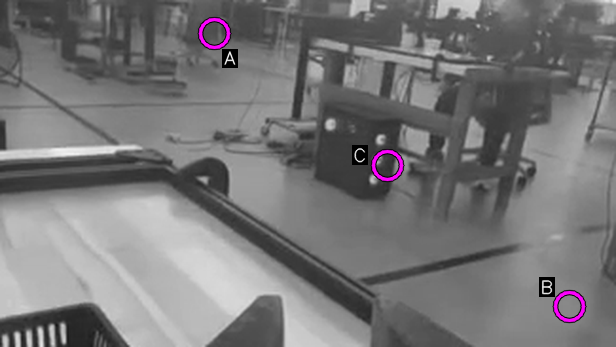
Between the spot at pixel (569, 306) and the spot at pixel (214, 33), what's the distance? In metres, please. 3.34
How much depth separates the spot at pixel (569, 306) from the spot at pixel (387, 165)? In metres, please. 1.12
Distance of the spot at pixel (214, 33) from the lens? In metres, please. 4.83
